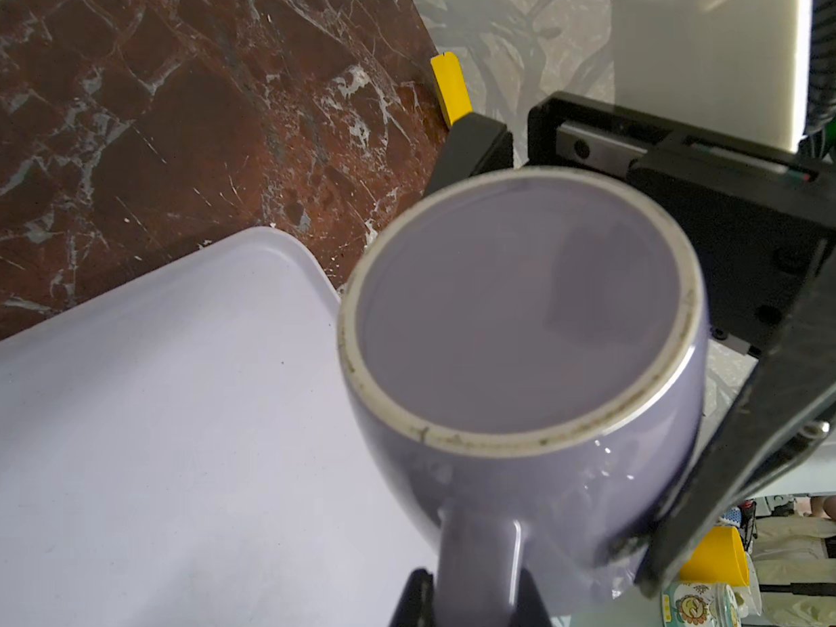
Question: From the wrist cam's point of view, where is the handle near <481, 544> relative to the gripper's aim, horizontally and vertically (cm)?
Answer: right: 0.2 centimeters; up: 2.5 centimeters

